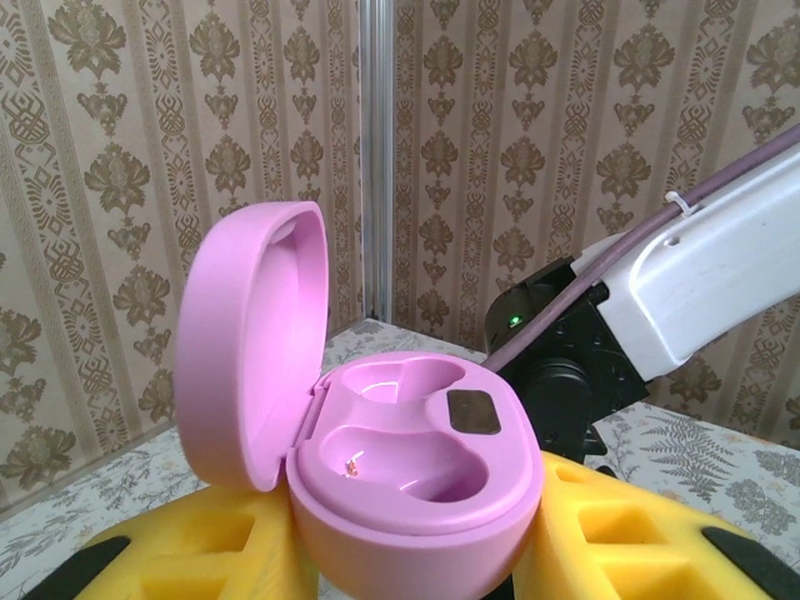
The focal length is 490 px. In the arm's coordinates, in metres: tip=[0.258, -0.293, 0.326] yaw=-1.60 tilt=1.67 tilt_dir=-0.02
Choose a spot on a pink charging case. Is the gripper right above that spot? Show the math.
Pink charging case: at (406, 450)
Where the gripper would land: (413, 478)
Error right in the picture ≈ -0.002 m
Error up in the picture ≈ -0.010 m, ignoring height (the point only appears above the landing spot because of the viewpoint)
Picture right, in the arm's axes = (cos(yaw), sin(yaw)) = (cos(-1.60), sin(-1.60)) = (-0.029, -1.000)
Picture up, in the arm's axes = (-sin(yaw), cos(yaw)) = (1.000, -0.029)
Move = error right × picture right + error up × picture up = -0.002 × (-0.029, -1.000) + (-0.010) × (1.000, -0.029) = (-0.010, 0.002) m
New position = tip + move = (0.258, -0.293) + (-0.010, 0.002) = (0.248, -0.291) m
Distance to move = √((-0.010)² + 0.002²) = 0.010 m
Lined up (within 0.02 m)? 0.010 < 0.02, so yes
